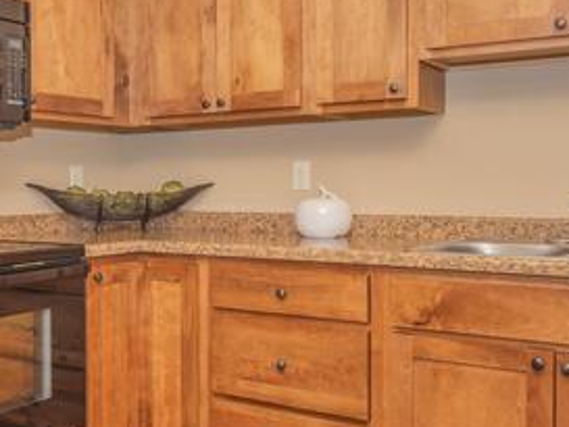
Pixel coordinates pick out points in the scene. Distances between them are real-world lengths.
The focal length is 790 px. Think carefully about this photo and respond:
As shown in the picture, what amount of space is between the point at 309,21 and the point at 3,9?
3.40 feet

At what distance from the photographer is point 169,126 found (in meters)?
3.17

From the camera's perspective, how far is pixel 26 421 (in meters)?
2.25

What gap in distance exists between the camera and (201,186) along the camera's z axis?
3379 millimetres

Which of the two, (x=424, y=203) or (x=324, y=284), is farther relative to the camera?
(x=424, y=203)

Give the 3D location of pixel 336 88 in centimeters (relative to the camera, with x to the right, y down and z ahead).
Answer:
(17, -43, 274)

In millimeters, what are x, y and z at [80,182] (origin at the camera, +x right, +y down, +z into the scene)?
(-889, -136, 3354)

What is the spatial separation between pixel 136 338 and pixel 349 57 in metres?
1.21

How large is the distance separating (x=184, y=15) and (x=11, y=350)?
1.49 metres

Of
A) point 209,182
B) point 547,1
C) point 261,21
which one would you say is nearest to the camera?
point 547,1

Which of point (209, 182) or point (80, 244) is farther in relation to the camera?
point (209, 182)

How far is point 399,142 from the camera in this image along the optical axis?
9.78 feet

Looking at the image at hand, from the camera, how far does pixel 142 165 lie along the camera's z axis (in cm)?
357

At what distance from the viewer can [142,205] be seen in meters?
3.19

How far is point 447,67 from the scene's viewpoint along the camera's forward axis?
2785 millimetres

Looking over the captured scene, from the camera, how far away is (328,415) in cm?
243

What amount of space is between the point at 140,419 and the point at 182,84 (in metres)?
1.28

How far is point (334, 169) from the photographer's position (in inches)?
123

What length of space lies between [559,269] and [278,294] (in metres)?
0.83

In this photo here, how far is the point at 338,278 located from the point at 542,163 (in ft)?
2.75

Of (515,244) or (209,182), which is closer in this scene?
(515,244)

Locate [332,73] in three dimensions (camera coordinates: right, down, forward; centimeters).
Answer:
(16, -48, 275)

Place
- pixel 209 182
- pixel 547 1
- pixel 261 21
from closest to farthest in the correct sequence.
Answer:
pixel 547 1
pixel 261 21
pixel 209 182
